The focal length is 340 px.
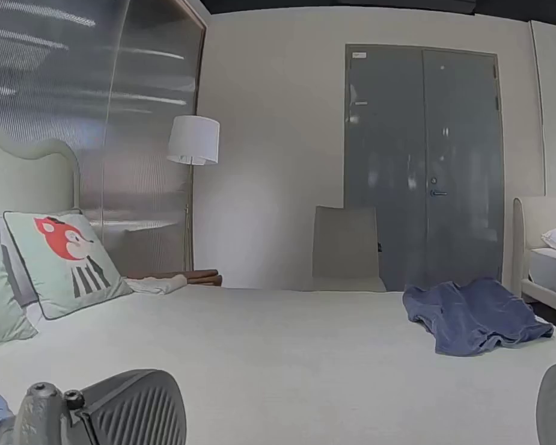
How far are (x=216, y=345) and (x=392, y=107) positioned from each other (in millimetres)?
2571

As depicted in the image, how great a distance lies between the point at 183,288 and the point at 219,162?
1.816 metres

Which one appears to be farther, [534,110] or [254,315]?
[534,110]

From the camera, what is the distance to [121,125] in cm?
206.8

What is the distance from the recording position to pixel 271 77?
9.587 ft

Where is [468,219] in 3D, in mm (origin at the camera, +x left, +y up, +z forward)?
(-1624, 18, 2610)

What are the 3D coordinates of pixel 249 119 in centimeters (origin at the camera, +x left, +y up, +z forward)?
(27.8, 90.4, 295.9)

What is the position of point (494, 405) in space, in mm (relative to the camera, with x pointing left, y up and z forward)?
(-332, -304, 422)

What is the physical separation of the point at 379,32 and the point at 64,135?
2.646m

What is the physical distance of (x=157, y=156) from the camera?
252.0 cm

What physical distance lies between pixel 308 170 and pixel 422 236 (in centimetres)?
113.5

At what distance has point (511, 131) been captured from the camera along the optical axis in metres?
2.471

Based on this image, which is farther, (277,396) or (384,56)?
(384,56)

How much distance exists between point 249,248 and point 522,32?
3352 millimetres

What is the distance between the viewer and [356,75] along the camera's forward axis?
2765mm

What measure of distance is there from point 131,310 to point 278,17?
9.604 ft

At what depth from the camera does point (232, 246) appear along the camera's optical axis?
296.9 cm

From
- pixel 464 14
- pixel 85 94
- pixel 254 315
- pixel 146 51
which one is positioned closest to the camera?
pixel 254 315

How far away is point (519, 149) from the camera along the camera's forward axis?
96.86 inches

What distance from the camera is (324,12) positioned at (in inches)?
110.44

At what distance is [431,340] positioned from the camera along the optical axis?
0.734 meters

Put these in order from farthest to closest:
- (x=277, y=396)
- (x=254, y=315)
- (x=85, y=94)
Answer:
(x=85, y=94), (x=254, y=315), (x=277, y=396)

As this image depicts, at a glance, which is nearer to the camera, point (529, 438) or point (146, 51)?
point (529, 438)
